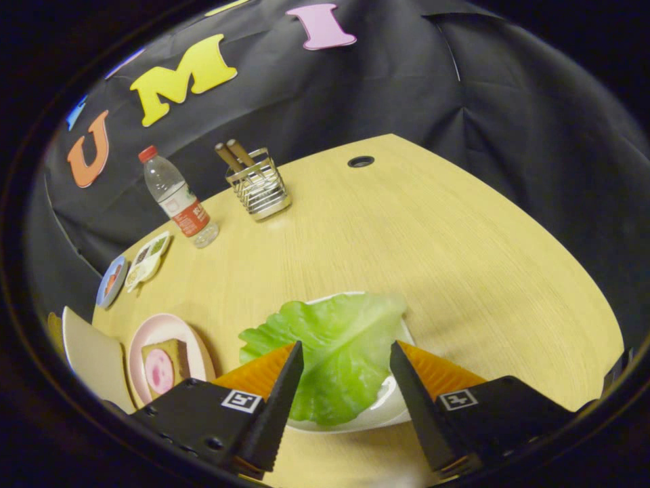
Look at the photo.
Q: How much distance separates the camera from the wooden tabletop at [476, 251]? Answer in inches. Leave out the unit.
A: 7.3
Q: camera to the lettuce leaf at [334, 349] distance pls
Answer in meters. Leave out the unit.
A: 0.149
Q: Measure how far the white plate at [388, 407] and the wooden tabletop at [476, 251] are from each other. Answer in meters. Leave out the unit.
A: 0.187
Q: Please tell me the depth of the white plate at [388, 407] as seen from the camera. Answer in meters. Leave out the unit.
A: 0.107
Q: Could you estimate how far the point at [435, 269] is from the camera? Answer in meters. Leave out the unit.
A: 0.191
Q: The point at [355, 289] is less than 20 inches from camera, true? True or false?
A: true
